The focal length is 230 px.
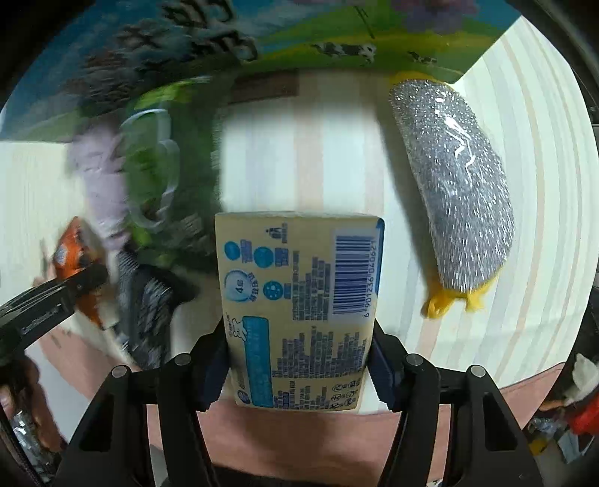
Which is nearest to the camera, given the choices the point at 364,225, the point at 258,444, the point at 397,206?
the point at 364,225

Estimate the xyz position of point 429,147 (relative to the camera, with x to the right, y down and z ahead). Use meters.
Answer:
(0.057, -0.046, 0.078)

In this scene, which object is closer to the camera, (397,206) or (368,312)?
(368,312)

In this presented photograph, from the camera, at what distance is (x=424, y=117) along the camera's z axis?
7.6 centimetres

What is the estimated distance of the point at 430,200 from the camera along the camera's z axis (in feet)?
0.29

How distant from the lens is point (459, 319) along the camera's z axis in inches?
4.59

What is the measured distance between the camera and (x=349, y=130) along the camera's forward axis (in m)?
0.11

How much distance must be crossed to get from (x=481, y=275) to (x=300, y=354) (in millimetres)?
92

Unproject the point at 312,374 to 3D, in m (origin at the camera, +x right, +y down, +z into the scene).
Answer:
(0.007, 0.051, 0.090)

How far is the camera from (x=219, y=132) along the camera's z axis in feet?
0.38

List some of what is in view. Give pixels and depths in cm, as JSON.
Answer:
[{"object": "tissue pack", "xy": [300, 300], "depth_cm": 8.2}]

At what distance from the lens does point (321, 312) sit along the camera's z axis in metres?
0.08

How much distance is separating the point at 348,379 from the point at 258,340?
44 millimetres

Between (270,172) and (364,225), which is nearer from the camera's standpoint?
(364,225)

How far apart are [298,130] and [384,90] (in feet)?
0.18

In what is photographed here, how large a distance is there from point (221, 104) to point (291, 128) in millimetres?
47

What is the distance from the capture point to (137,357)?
0.14m

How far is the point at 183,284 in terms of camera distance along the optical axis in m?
0.13
